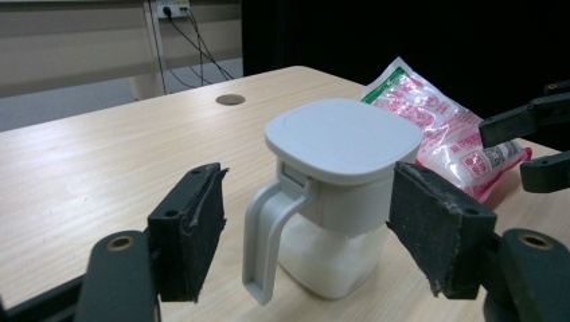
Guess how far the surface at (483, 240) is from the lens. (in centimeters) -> 6.7 centimeters.
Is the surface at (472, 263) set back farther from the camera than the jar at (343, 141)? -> No.
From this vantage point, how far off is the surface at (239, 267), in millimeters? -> 219 millimeters.
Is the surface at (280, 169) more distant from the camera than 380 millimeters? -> No.
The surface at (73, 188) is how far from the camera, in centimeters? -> 28.3 centimeters.
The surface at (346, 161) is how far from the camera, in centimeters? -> 14.0 centimeters.
